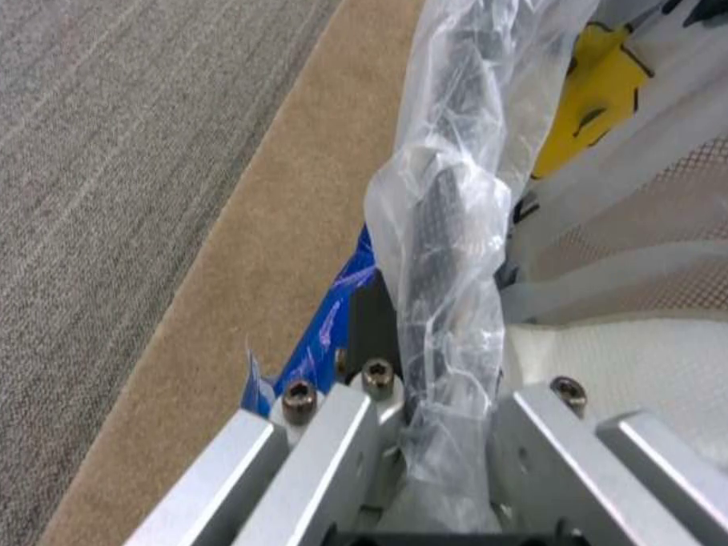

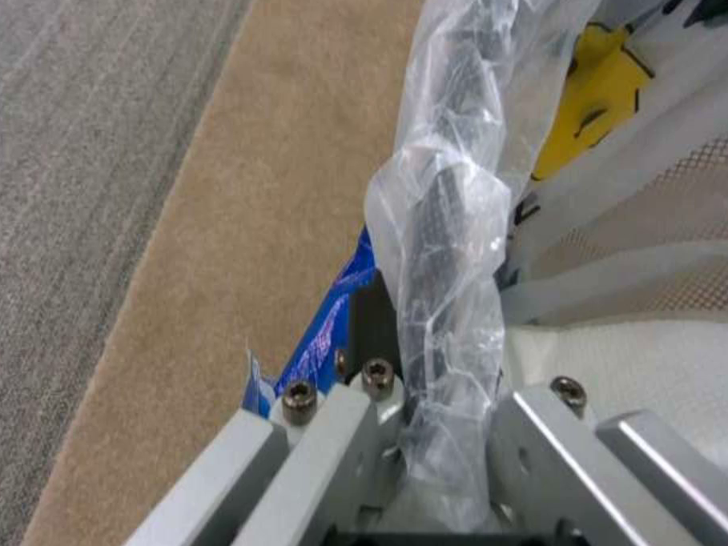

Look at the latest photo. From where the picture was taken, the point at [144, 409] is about 400 millimeters away.
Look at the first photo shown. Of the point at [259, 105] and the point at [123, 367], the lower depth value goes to the point at [123, 367].
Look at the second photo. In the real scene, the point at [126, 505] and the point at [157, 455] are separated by 41 millimeters, point to point.
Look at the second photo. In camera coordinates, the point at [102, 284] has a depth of 450 millimeters.
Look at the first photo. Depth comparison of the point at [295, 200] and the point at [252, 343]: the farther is the point at [295, 200].
